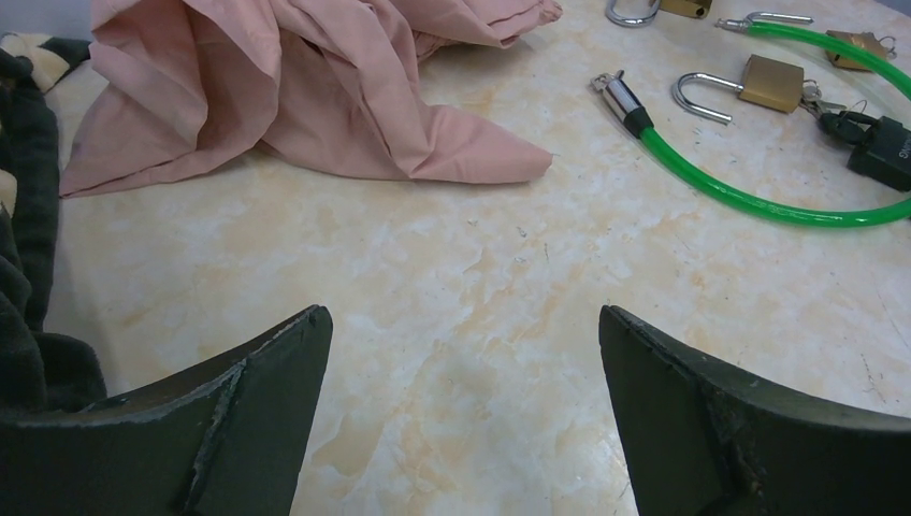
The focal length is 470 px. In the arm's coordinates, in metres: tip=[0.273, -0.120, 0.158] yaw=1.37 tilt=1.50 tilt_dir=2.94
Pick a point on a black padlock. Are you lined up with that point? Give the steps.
Black padlock: pixel (881, 156)
Going straight down, the gripper lands at: (462, 441)
Gap right in the image ≈ 0.346 m
Gap up in the image ≈ 0.221 m
Image right, in the arm's axes = (cos(yaw), sin(yaw)) = (cos(1.37), sin(1.37)) = (0.199, 0.980)
Image up, in the arm's axes = (-sin(yaw), cos(yaw)) = (-0.980, 0.199)
Move = gap right * image right + gap up * image up = 0.346 * (0.199, 0.980) + 0.221 * (-0.980, 0.199) = (-0.148, 0.383) m
New position = tip + move = (0.273, -0.120) + (-0.148, 0.383) = (0.125, 0.263) m
Length of the move = sqrt((-0.148)^2 + 0.383^2) = 0.411 m
Lined up (within 0.02 m)? 0.411 >= 0.02, so no
